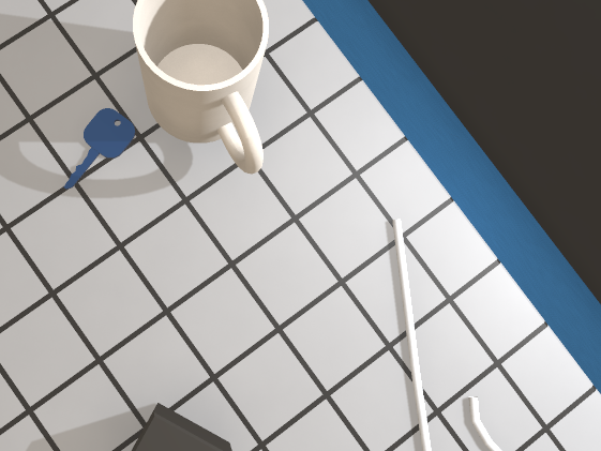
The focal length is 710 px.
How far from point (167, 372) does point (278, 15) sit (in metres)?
0.237

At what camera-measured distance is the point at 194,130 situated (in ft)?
1.352

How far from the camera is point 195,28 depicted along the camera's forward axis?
1.386ft

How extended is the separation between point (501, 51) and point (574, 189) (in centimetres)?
21.2

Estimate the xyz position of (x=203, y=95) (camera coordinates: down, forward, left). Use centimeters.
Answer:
(-6.4, 34.9, 4.8)

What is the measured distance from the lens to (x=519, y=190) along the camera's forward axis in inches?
43.39

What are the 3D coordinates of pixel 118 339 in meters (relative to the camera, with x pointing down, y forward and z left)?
(0.068, 0.420, 0.109)

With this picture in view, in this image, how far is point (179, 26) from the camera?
0.413 metres

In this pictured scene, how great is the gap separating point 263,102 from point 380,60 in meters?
0.701

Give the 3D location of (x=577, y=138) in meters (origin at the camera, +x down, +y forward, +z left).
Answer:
(-0.107, 0.902, -0.341)

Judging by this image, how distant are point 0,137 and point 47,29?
75 mm

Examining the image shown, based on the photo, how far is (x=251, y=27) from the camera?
0.383m

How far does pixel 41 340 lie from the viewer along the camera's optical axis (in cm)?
41.3

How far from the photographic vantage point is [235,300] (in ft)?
1.421

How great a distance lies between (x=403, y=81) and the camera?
1.114 metres

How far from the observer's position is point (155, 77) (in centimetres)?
34.5
